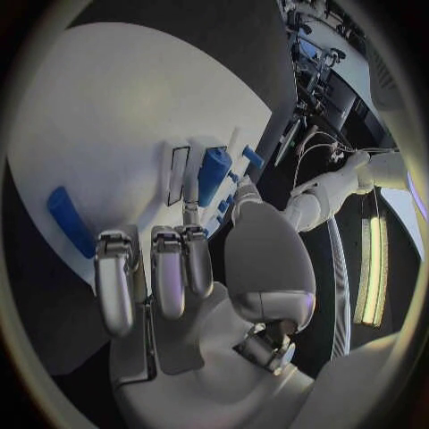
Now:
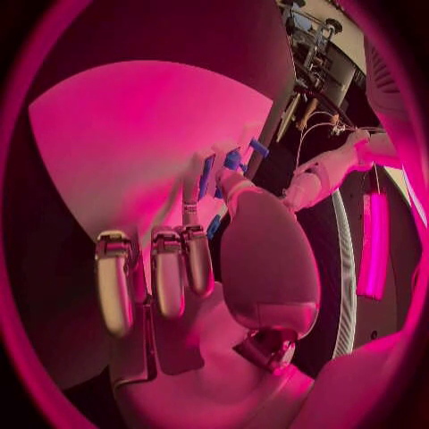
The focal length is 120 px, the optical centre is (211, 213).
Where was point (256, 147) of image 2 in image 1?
[250, 156]
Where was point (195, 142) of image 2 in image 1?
[166, 124]
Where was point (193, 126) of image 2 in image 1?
[163, 101]
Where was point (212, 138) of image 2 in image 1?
[192, 126]
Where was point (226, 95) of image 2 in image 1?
[212, 77]
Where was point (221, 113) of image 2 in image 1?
[204, 98]
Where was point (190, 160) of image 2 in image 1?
[160, 146]
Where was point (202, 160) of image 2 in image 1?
[173, 147]
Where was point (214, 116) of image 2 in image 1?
[195, 98]
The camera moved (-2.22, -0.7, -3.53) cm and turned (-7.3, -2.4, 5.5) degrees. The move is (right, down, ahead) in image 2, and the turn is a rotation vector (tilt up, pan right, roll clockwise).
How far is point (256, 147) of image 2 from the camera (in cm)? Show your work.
Match in image 1: (250, 156)
Lens distortion: too large to triangulate
Depth by eye: about 22.7 cm
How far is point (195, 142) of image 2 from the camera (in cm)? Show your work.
Match in image 1: (166, 124)
Lens distortion: too large to triangulate
Depth by eye: about 11.1 cm
